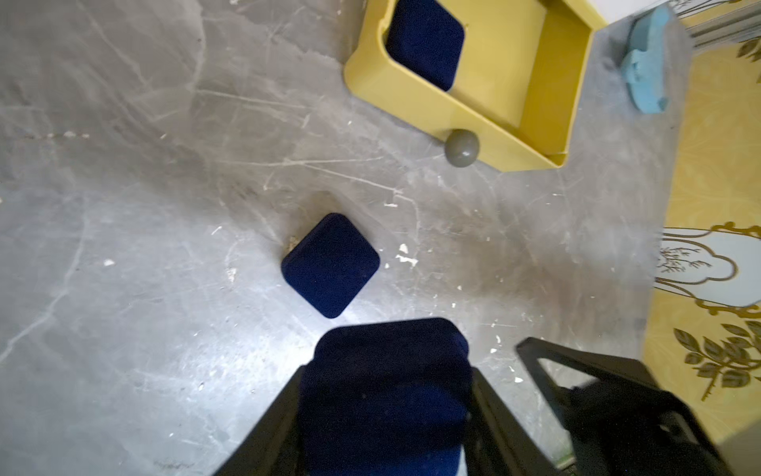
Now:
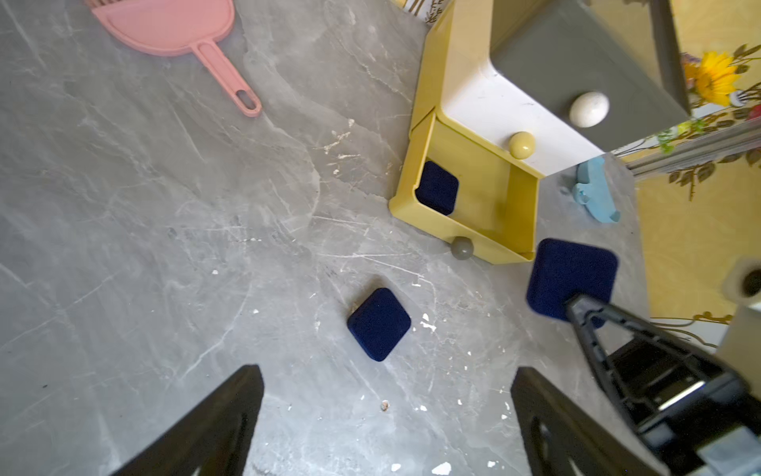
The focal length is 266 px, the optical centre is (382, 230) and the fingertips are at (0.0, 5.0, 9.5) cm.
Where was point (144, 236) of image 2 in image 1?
out of view
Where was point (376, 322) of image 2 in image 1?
[324, 268]
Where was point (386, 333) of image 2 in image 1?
[341, 281]
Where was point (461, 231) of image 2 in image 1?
[463, 119]
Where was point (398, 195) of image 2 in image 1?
[359, 51]
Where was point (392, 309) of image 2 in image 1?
[351, 247]
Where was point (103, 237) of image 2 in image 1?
out of view
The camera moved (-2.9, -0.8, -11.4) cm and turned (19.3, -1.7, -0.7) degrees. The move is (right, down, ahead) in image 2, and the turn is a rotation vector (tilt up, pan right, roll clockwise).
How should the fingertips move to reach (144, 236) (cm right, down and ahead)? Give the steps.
In image 1: out of view, so can't triangulate
Estimated depth ≈ 22.9 cm
Right of the camera ≈ -20.6 cm
Down from the camera ≈ 0.4 cm
From the fingertips = (right, down, depth) - fingertips = (-20.6, 0.4, 22.9) - (0.0, 5.0, 9.5) = (-20.6, -4.6, 13.4) cm
Between the fingers? no
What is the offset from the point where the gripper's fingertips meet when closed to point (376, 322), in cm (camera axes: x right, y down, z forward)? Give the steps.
In image 1: (324, 268)
Lens distortion: small
With the camera's turn undone = (324, 268) rotated by (-19.3, 1.7, 0.7) degrees = (325, 367)
Disparity in x = 325 - 376 = -51 px
Pixels from centre = 325 - 382 = -57 px
Depth = (focal length · move right - pixels from centre · move ahead) / disparity = (266 · (-2.9) - (-57) · (-11.4)) / (-51) = (-771.4 - 649.8) / (-51) = -1421.2 / (-51) = 27.9 cm
Right of the camera ≈ -0.7 cm
Down from the camera ≈ 8.9 cm
From the fingertips = (right, down, depth) - fingertips = (-0.7, 8.9, 27.9) - (0.0, 5.0, 9.5) = (-0.7, 3.9, 18.4) cm
Between the fingers? no
